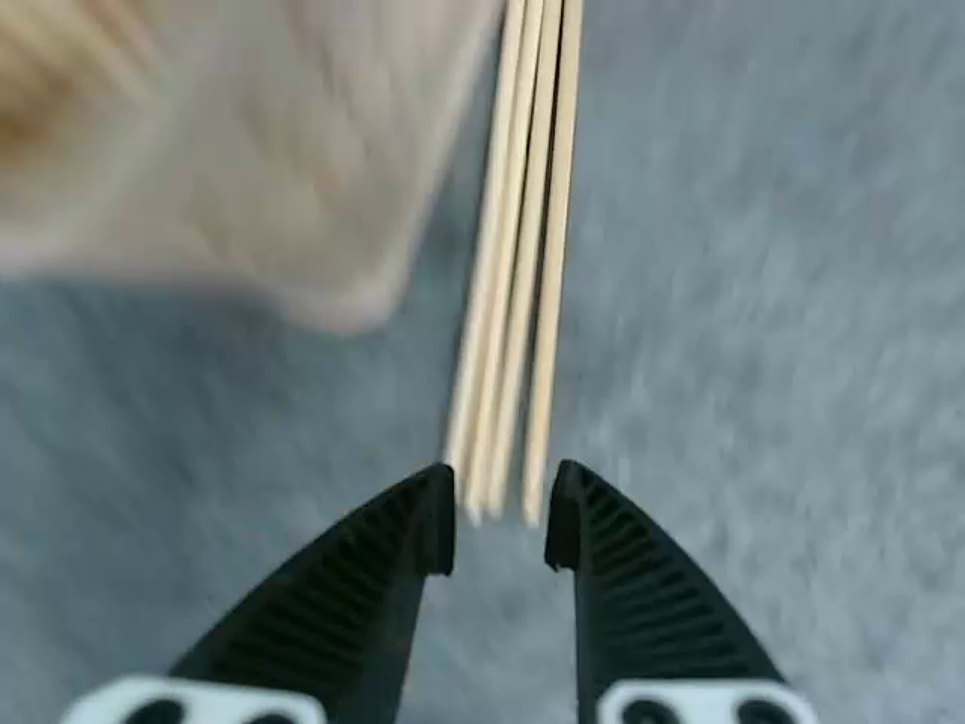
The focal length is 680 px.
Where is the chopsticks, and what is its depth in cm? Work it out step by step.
Position in the image: (513, 272)
Edges: (475, 257), (564, 264)
Apparent size = √((564 − 475)² + (264 − 257)²) = 89 px
True size ≈ 2.8 cm
Distance from the camera = focal length × true size / apparent size = 680 × 2.8 / 89 = 21.4 cm
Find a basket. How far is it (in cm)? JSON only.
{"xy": [228, 151], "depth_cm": 21.7}
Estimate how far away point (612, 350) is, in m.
0.214
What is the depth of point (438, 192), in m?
0.218
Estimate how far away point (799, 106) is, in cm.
22.0
